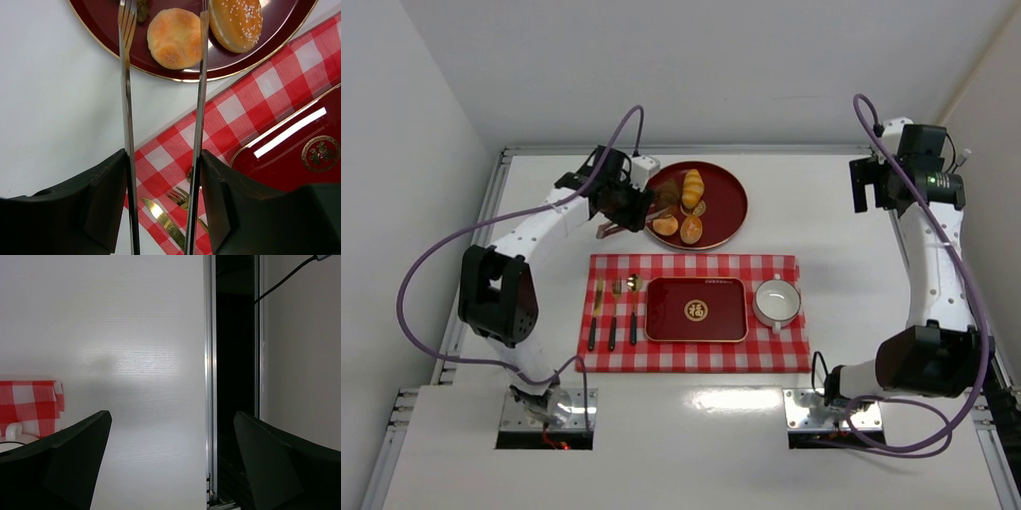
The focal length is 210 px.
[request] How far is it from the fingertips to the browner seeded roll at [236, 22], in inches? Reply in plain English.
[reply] 6.2in from the fingertips.
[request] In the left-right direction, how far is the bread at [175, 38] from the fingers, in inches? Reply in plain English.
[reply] 0.4in to the right, approximately.
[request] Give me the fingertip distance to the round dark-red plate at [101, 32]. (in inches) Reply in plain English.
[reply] 7.0in away.
